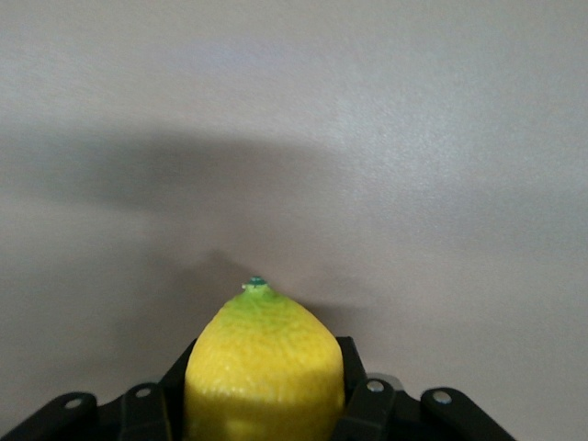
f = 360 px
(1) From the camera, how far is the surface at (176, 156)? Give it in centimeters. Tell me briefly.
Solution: I'd say 15.1 cm.
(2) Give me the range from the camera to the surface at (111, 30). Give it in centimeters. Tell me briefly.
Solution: Roughly 14.0 cm.
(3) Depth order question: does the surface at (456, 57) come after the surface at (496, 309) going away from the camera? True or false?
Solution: false
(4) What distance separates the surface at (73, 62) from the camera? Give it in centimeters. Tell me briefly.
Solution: It's about 14.2 cm away.
